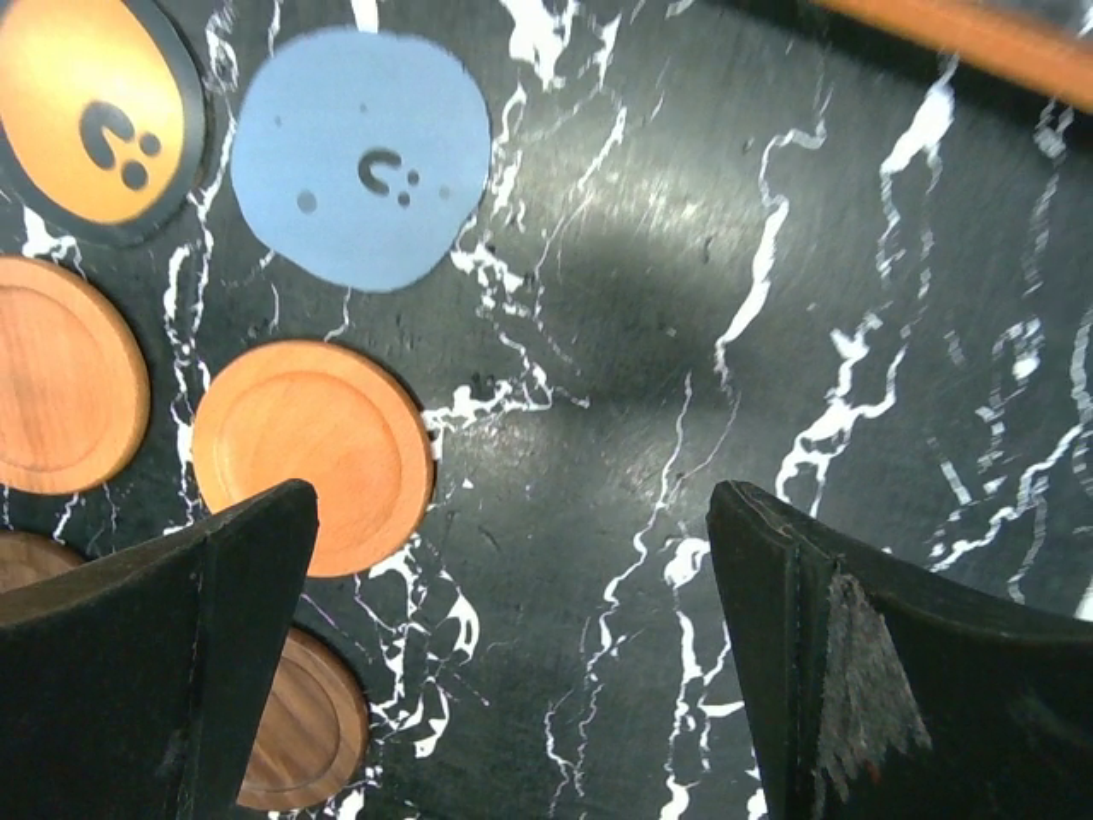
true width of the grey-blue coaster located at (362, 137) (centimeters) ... 9
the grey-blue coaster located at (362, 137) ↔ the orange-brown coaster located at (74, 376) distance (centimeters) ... 14
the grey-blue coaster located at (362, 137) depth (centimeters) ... 22
